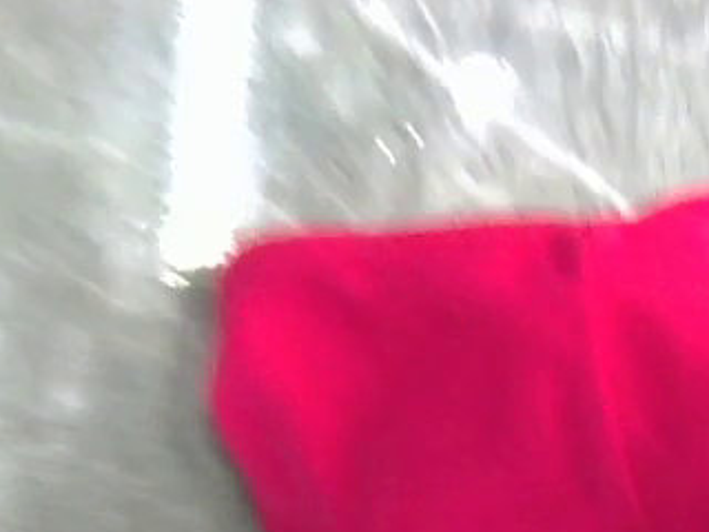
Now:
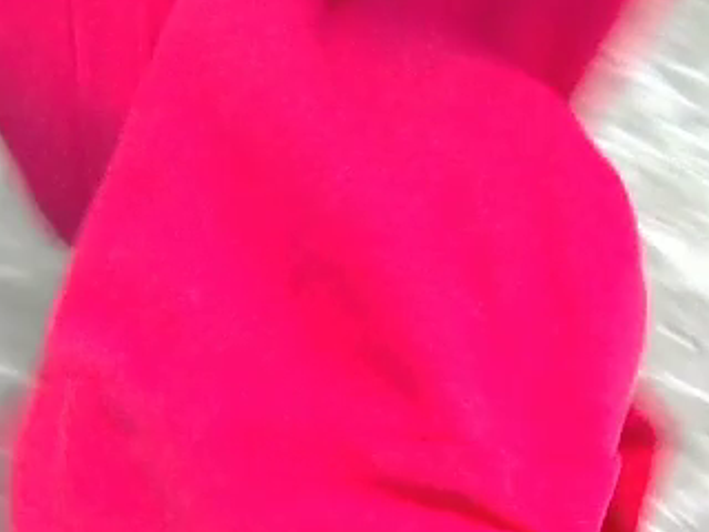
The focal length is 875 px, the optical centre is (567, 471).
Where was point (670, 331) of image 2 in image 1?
out of view
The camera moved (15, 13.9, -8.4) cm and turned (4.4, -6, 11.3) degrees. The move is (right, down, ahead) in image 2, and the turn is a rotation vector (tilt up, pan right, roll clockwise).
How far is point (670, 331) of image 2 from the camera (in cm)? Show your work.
Same point in image 1: out of view, so can't triangulate
Estimated depth ≈ 47.6 cm
